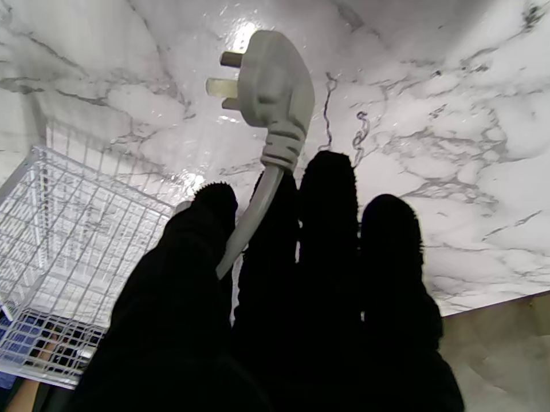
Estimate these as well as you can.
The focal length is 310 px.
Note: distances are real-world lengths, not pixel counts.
est. distance point (403, 66) to point (70, 66): 19.3 centimetres.
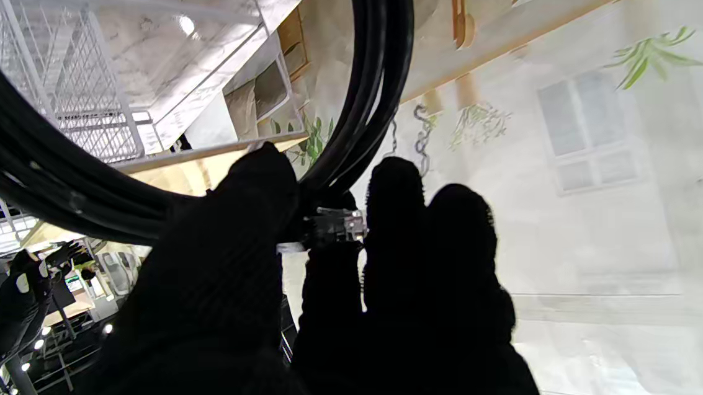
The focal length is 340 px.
est. distance point (538, 42) to point (559, 203): 22.4 centimetres.
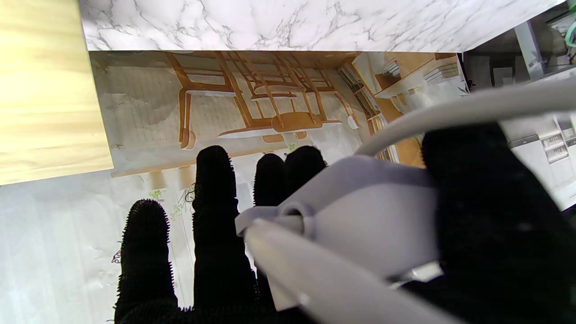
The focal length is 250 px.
est. distance point (410, 67) to point (36, 228): 134.9 centimetres.
